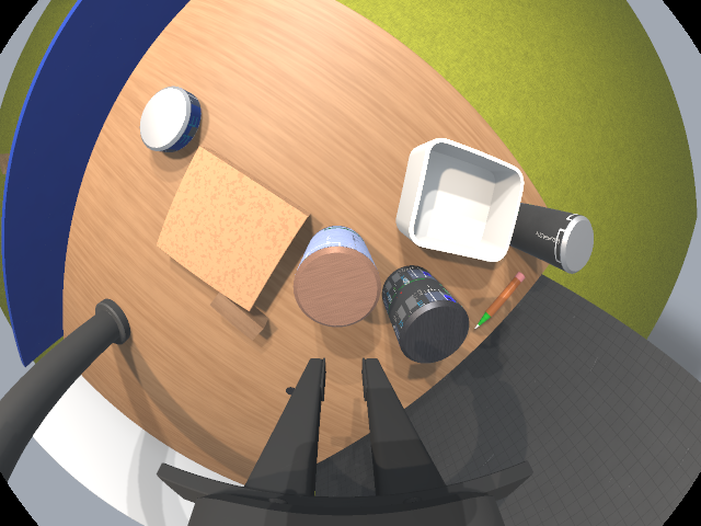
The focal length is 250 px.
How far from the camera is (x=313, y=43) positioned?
0.744ft

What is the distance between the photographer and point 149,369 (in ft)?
1.188

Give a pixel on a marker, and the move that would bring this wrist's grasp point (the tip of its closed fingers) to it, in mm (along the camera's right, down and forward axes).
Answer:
[502, 298], offset (231, 2, 211)

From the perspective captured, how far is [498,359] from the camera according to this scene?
21.21 inches

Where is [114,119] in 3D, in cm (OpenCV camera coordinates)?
(-36.6, -22.1, 22.5)

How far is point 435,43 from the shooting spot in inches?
33.33

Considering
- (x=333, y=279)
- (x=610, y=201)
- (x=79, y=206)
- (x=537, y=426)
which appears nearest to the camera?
(x=333, y=279)

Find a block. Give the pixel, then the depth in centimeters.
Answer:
(240, 316), 30.0 centimeters

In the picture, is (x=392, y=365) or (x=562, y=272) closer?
(x=392, y=365)

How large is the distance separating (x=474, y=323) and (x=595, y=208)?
1.741 metres

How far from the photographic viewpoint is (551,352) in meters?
0.421

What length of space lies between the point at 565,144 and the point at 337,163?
5.247ft

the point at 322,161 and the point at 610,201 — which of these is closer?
the point at 322,161

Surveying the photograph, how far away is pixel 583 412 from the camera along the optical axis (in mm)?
270

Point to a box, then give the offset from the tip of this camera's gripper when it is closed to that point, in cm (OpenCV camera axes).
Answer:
[229, 227], offset (-13.3, -9.1, 14.2)

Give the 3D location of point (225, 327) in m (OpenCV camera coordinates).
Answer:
(-0.185, 0.095, 0.336)

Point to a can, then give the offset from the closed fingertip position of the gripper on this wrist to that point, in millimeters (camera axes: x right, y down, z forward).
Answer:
(336, 278), offset (-8, -39, 83)

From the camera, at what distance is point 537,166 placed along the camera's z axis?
3.441 feet

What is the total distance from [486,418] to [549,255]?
1.458 feet

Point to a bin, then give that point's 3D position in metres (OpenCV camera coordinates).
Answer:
(459, 201), at (0.138, -0.078, 0.295)

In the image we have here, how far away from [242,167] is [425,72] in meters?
0.255

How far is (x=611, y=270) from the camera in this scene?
129.9 cm
